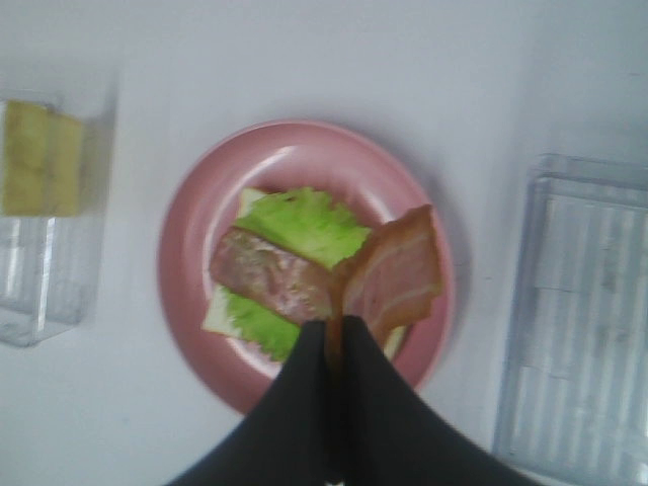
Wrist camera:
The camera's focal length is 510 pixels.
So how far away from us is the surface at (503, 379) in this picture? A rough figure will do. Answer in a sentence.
Along the camera's viewing axis, the surface at (503, 379) is 0.32 metres out.
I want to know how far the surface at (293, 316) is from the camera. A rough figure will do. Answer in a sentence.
The camera sees the surface at (293, 316) at a depth of 0.33 metres.
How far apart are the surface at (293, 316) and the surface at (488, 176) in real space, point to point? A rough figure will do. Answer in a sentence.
The actual distance between the surface at (293, 316) and the surface at (488, 176) is close to 0.15 metres.
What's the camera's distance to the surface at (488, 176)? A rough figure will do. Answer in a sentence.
The camera is separated from the surface at (488, 176) by 0.32 metres.
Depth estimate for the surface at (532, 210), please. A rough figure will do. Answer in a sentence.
The camera sees the surface at (532, 210) at a depth of 0.32 metres.
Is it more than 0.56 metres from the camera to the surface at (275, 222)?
Nope
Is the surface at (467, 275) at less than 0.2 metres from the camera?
Nope
